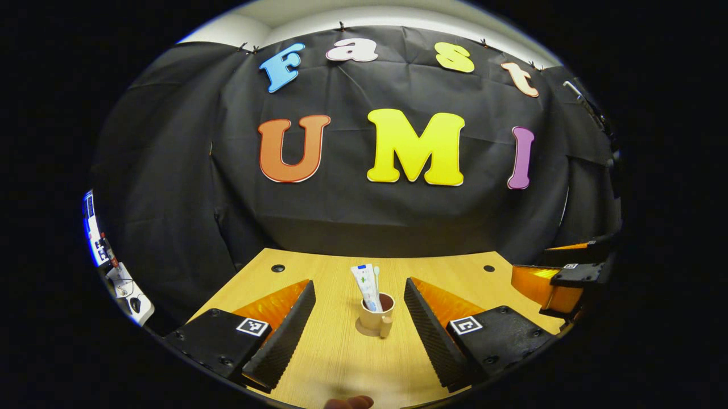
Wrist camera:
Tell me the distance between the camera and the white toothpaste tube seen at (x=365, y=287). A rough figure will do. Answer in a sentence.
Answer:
Relative to the camera, the white toothpaste tube seen at (x=365, y=287) sits at a depth of 350mm.
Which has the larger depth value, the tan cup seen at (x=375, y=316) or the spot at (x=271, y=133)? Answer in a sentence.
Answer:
Looking at the tan cup seen at (x=375, y=316) and the spot at (x=271, y=133), the one further back is the spot at (x=271, y=133).
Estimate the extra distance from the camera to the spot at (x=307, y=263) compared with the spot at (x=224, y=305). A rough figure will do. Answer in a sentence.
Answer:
With the spot at (x=224, y=305) set to zero depth, the spot at (x=307, y=263) sits at 283mm.
